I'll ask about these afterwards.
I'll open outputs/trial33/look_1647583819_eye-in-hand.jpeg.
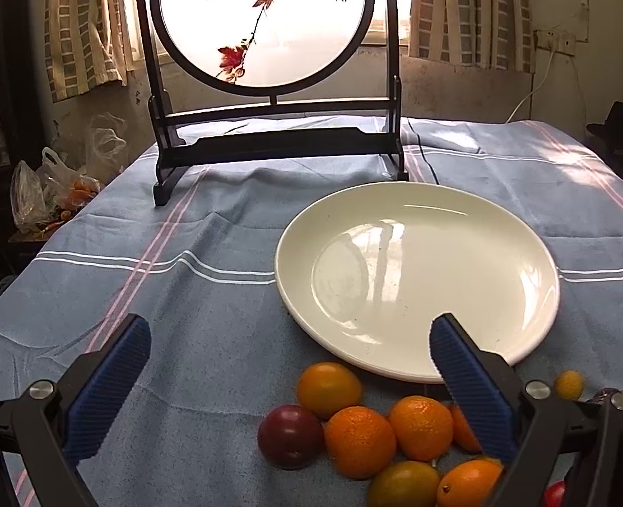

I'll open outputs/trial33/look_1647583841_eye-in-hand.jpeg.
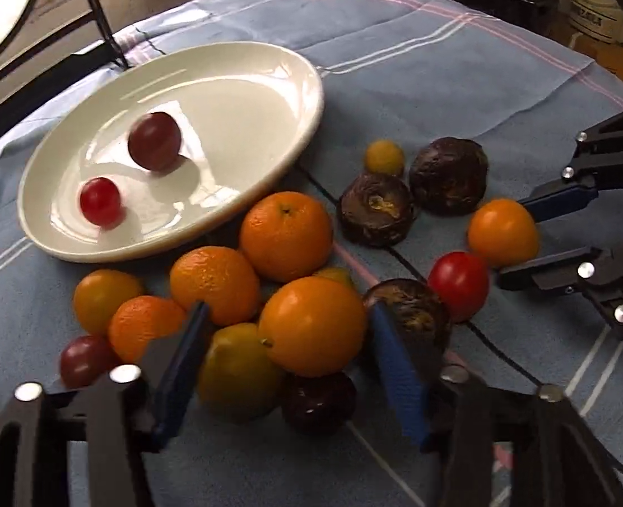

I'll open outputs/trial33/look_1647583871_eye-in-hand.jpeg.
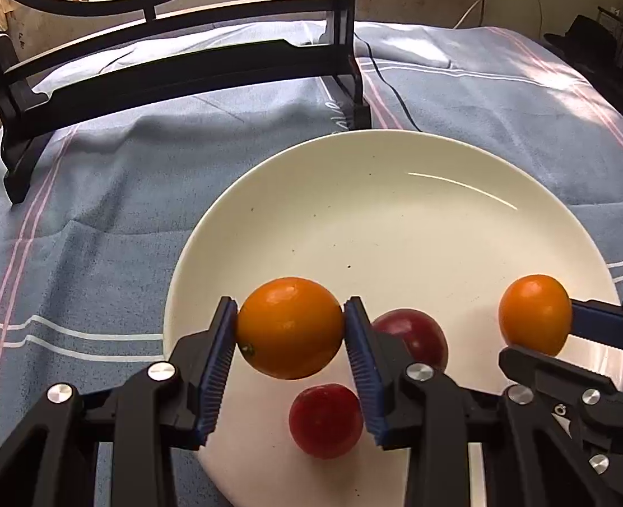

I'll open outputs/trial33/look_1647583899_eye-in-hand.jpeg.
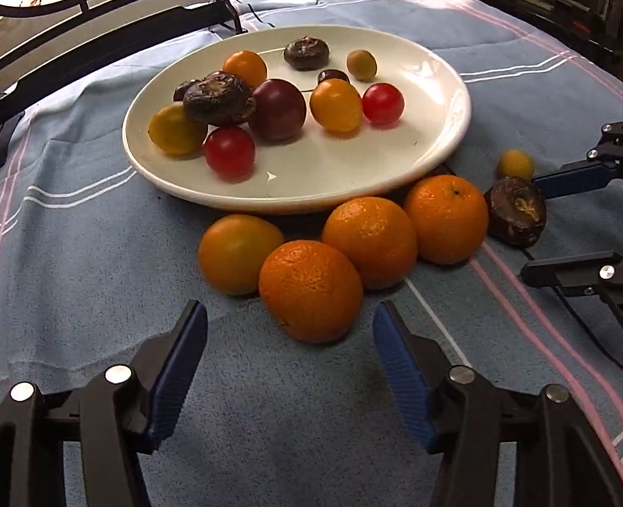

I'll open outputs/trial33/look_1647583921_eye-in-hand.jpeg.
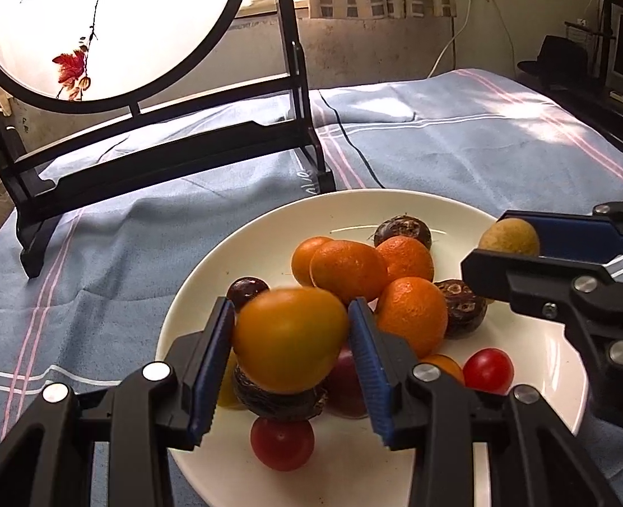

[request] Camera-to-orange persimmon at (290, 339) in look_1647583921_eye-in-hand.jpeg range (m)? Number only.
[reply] 0.099
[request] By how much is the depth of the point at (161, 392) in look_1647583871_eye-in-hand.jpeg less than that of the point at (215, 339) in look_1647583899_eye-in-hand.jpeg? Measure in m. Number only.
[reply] 0.079
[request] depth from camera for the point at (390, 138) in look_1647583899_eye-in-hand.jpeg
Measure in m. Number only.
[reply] 0.220
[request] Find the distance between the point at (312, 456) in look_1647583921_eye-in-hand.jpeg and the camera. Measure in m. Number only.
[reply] 0.158
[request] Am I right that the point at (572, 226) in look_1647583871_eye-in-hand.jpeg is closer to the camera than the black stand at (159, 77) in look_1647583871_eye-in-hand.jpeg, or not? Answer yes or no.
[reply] Yes
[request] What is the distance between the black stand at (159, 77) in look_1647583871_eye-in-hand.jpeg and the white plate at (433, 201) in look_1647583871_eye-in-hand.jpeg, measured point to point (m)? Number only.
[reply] 0.258
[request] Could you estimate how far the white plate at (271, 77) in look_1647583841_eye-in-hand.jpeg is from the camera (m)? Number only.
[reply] 0.269
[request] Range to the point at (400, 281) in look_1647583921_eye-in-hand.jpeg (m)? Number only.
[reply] 0.179
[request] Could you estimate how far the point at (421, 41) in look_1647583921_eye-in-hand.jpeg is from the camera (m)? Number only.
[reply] 0.916
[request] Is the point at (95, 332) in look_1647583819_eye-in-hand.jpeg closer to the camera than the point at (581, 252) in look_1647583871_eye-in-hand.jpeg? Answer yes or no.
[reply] No
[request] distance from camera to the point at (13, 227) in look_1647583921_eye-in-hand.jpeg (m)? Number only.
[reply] 0.344
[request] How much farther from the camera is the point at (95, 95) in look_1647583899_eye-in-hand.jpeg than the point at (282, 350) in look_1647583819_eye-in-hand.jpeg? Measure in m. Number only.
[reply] 0.061
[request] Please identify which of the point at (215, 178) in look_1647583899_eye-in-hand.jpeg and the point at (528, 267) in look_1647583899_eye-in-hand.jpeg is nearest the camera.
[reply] point at (528, 267) in look_1647583899_eye-in-hand.jpeg
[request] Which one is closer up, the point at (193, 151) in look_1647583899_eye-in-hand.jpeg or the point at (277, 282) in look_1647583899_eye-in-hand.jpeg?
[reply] point at (277, 282) in look_1647583899_eye-in-hand.jpeg
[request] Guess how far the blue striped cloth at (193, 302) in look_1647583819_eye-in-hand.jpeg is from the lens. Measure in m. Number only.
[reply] 0.291
